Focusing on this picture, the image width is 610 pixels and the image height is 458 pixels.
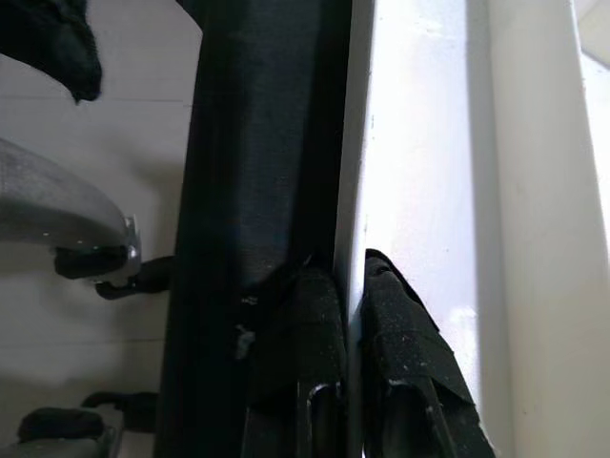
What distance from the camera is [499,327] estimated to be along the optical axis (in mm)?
139

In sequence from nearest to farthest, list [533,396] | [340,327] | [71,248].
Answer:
[340,327], [533,396], [71,248]

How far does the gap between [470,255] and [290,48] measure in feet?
0.362

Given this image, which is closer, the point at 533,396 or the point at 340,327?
the point at 340,327

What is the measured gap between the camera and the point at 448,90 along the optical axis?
164mm

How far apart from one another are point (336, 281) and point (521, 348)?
9.6cm

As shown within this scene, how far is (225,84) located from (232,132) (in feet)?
0.068

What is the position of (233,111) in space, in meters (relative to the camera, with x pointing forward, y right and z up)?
(0.147, -0.027, 0.043)

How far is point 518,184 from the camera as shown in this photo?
0.151 metres

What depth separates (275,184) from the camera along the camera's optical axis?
14.2cm

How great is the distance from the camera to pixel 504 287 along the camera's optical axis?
143mm

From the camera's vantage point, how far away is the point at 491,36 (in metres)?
0.178

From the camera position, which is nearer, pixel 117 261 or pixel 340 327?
pixel 340 327

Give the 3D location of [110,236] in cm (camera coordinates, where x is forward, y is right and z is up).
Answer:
(45.8, -23.1, -1.4)

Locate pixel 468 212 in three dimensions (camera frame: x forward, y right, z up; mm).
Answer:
(148, 63, 5)

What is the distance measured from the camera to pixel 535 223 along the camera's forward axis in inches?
5.65

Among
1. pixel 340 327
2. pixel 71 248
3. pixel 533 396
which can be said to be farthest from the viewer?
pixel 71 248

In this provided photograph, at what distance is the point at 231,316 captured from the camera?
0.124m

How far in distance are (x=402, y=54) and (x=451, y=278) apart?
0.318 feet

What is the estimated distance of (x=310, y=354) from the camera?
0.200 ft

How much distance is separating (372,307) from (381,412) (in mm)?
18

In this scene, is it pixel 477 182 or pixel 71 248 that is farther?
pixel 71 248
